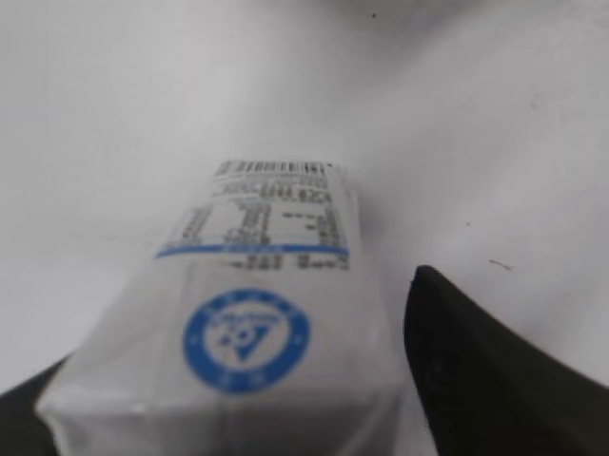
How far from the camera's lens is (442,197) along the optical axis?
5.56 inches

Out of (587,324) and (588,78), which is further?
(587,324)

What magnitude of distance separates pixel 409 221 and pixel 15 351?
0.136 m

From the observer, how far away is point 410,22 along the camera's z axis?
0.126m

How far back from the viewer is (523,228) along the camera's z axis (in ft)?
0.474

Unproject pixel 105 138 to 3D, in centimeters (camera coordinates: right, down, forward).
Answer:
(-5.8, -2.1, 13.6)

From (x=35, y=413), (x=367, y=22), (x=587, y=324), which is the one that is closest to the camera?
(x=35, y=413)

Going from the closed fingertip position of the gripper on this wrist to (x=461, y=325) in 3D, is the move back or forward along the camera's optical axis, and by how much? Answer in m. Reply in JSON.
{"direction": "back", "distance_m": 0.031}

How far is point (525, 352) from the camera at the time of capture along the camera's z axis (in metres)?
0.081

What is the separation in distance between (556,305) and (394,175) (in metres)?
0.070

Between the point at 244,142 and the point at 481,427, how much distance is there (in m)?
0.093

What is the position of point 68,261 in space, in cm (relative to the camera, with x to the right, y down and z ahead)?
(-7.4, 1.6, 14.7)

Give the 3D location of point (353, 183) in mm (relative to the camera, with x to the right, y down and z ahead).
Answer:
(14, -8, 140)

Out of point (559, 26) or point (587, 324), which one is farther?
point (587, 324)

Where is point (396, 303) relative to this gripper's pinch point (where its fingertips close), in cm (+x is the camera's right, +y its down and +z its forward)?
(3.0, 0.5, 3.1)

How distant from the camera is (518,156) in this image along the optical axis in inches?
5.42

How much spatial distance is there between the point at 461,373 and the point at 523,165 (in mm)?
76

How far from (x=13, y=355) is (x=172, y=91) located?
4.11 inches

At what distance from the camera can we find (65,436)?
0.059 m

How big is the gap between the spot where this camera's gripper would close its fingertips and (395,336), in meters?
0.049

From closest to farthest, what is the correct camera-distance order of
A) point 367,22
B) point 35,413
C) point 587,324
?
point 35,413 → point 367,22 → point 587,324

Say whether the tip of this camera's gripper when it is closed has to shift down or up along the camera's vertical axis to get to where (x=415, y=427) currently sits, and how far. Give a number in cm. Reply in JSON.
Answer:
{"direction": "down", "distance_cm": 5.1}

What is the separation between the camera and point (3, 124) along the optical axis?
0.441 feet

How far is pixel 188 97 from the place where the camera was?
0.132m

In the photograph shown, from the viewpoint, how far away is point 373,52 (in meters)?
0.129

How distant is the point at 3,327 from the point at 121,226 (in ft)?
0.179
